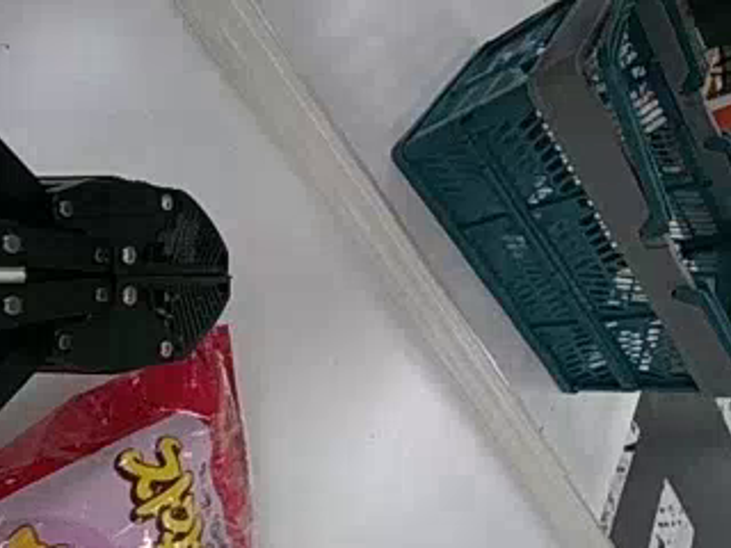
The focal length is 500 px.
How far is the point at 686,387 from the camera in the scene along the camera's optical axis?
0.394 m

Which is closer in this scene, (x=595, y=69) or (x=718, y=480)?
(x=595, y=69)

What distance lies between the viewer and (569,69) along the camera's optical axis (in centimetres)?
26.6

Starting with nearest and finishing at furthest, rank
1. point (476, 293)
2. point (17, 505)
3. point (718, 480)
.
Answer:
point (17, 505), point (476, 293), point (718, 480)

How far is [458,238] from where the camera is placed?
0.397 meters

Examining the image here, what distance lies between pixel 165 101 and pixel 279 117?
65mm

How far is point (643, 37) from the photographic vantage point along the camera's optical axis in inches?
15.16

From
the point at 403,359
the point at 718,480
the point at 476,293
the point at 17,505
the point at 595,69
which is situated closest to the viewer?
the point at 17,505

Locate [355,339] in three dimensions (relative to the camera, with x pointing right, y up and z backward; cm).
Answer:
(-0.7, -4.3, -33.0)

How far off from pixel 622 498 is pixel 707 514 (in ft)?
3.116

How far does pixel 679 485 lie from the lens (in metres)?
2.356

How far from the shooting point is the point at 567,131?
284mm

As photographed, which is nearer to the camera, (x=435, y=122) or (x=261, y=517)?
(x=261, y=517)

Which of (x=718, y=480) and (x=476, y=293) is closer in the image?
(x=476, y=293)

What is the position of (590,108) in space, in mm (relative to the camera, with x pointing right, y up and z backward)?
(125, 92, -270)

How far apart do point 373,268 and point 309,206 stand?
6.3 cm

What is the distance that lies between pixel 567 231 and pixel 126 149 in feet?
0.934

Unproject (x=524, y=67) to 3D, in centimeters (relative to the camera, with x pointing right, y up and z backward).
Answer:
(10.8, 14.0, -33.1)

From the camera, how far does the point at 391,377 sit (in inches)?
13.57

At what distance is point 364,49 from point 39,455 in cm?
32.6

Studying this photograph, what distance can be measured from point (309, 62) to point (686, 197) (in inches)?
14.60

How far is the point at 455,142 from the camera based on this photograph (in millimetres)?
337

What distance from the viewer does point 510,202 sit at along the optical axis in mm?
349
